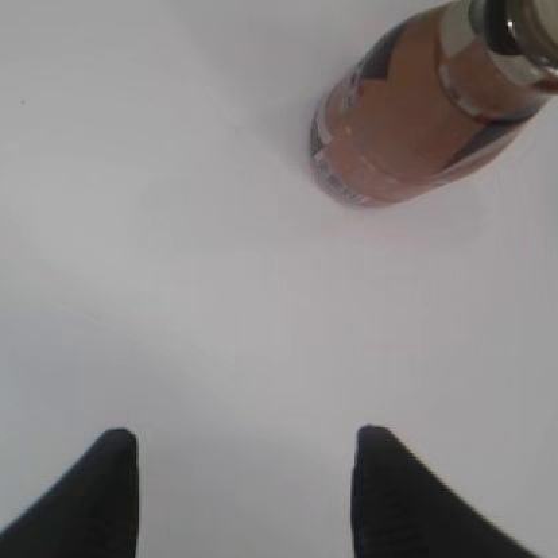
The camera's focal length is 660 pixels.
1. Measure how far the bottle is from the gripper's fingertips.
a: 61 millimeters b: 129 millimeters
b
